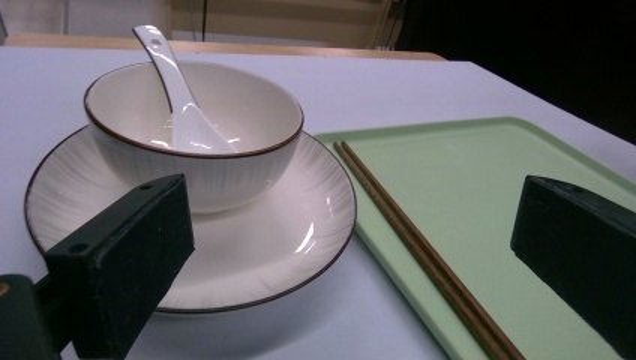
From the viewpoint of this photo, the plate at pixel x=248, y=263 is 19.1 centimeters away.
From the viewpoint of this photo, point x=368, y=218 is 24.7 centimeters away.
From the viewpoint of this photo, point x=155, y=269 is 7.1 centimeters away.
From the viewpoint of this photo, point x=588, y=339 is 21.1 centimeters away.
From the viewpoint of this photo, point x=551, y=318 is 21.6 centimeters away.
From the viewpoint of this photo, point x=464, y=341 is 18.7 centimeters away.
